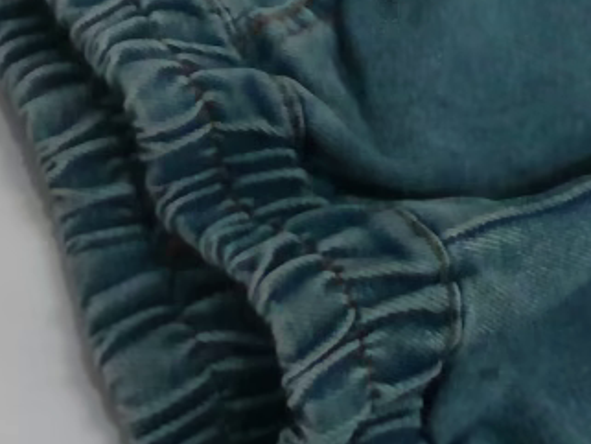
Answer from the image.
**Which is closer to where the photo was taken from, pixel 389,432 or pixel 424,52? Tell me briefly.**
Depth-wise, of pixel 389,432 and pixel 424,52, the nearer is pixel 389,432.

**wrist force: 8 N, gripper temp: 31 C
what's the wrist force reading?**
8 N

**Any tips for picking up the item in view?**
Pinch a fold and lift gently.

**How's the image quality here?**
Rather dim and a bit soft.

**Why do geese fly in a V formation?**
It saves energy, since each bird gets lift from the air coming off the one ahead.

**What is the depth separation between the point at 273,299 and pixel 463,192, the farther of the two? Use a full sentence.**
The depth of pixel 463,192 minus the depth of the point at 273,299 comes out to 5.6 centimeters.

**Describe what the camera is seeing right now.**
It's a close-up of blue-teal denim with gathered, elastic-looking bands running diagonally across the left and middle. Smoother folds of the same fabric fill the right side. A plain pale surface shows at the lower left.

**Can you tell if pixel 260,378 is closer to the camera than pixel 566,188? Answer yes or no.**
yes

